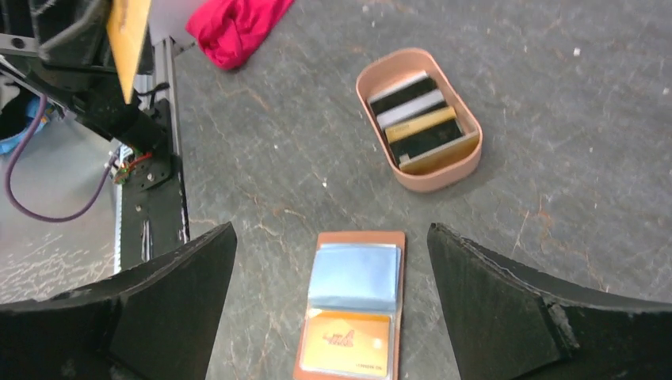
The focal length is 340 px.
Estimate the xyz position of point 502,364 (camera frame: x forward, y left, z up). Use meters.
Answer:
(0.085, -0.042, -0.043)

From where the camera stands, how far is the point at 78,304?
2.45 inches

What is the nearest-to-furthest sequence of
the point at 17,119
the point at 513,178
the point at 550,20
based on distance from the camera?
1. the point at 513,178
2. the point at 550,20
3. the point at 17,119

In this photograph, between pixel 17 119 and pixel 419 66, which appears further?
pixel 17 119

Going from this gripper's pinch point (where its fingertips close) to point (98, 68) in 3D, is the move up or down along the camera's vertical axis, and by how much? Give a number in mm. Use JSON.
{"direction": "up", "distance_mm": 94}

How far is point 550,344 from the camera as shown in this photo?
0.066 m

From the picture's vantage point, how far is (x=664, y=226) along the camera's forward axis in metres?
0.298

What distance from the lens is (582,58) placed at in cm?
39.5

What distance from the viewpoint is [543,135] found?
37.1 centimetres

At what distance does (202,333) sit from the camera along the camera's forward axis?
0.112 m

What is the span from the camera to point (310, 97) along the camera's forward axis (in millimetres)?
523

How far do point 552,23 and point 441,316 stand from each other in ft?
1.279

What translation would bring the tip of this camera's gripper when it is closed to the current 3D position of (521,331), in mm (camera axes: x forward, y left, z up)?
(-73, -43, -15)

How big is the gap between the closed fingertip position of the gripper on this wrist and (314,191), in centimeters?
29.5

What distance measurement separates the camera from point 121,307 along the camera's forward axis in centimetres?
7.0

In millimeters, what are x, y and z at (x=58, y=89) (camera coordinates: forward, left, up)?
(306, 249, 91)

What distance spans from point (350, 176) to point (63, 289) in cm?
47.6

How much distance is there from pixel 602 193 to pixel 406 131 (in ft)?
0.676

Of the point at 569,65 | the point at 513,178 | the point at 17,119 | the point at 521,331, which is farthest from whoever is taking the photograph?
the point at 17,119

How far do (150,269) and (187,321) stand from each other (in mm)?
21

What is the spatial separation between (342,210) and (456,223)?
0.131 metres

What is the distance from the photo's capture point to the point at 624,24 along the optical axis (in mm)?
396

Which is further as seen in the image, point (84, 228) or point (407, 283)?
point (84, 228)

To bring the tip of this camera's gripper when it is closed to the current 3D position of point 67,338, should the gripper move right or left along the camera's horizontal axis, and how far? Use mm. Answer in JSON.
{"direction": "left", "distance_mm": 43}

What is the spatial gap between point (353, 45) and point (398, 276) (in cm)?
37.3

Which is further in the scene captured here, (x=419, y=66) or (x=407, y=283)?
(x=419, y=66)

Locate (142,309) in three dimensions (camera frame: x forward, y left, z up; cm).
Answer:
(7.8, 4.4, -2.7)
